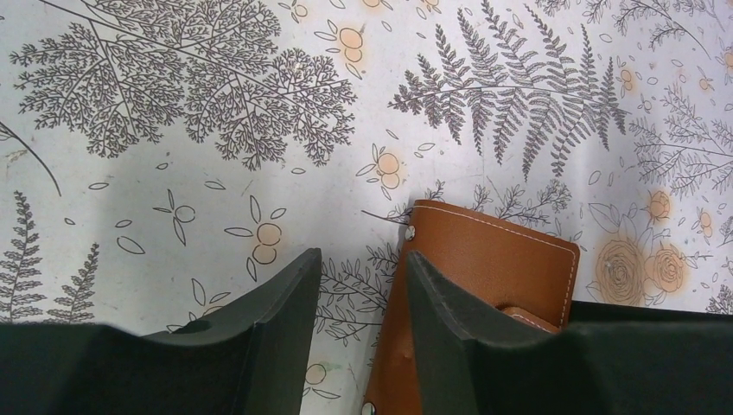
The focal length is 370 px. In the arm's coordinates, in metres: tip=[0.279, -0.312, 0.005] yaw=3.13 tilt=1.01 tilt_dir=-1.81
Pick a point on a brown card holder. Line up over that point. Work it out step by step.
Brown card holder: at (510, 264)
Where the gripper would land: (355, 257)
Error right in the picture ~ 0.062 m
Error up in the picture ~ -0.003 m
Picture right, in the arm's axes = (cos(yaw), sin(yaw)) = (cos(3.13), sin(3.13)) = (-1.000, 0.012)
Picture up, in the arm's axes = (-sin(yaw), cos(yaw)) = (-0.012, -1.000)
Move = error right * picture right + error up * picture up = 0.062 * (-1.000, 0.012) + (-0.003) * (-0.012, -1.000) = (-0.062, 0.004) m
Goal = tip + move = (0.279, -0.312) + (-0.062, 0.004) = (0.217, -0.308) m
Distance to move = sqrt((-0.062)**2 + 0.004**2) = 0.062 m
Lined up already (within 0.02 m)? 0.062 >= 0.02, so no
